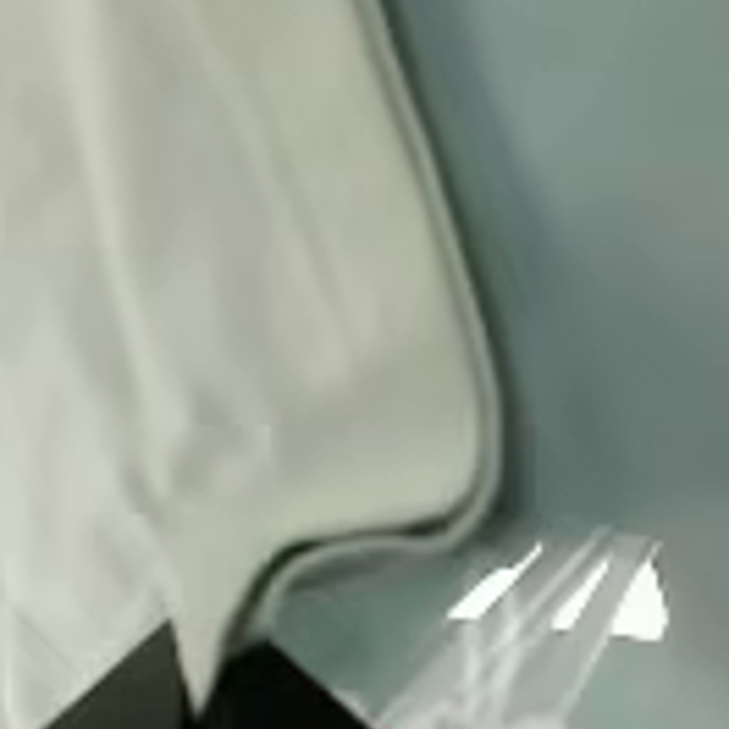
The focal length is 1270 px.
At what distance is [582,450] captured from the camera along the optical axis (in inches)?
6.11

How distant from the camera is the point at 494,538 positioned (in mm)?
171

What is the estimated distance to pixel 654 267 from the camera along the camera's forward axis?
13.5 cm

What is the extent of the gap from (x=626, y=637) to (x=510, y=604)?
17 mm

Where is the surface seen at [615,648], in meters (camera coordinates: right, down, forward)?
(0.032, 0.037, 0.167)

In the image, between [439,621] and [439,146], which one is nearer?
[439,146]

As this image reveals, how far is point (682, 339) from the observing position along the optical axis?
0.139 metres

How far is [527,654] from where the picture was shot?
17.8 cm

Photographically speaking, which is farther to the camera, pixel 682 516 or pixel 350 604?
pixel 350 604

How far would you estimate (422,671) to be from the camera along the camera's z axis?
0.632 feet

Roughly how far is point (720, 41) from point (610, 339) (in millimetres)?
37

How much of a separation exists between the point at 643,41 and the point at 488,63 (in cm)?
1.8

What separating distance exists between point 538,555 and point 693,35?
0.240 ft

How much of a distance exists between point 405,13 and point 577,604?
0.078 meters

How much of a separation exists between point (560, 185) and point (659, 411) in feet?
0.093

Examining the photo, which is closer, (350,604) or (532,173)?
(532,173)

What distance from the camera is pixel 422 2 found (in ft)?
0.448

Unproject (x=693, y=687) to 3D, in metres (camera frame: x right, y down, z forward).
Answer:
(0.040, 0.040, 0.163)

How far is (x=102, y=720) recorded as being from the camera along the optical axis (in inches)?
5.76

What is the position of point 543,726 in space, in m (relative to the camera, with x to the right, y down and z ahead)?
(0.025, 0.051, 0.182)

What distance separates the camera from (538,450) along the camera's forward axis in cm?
15.9
